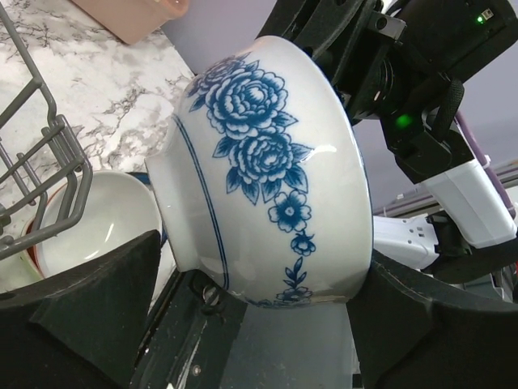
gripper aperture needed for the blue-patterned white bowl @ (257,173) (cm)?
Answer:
6.8 cm.
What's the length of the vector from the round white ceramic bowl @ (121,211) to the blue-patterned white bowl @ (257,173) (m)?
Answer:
0.254 m.
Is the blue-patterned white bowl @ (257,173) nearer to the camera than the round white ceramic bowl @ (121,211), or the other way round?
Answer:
The blue-patterned white bowl.
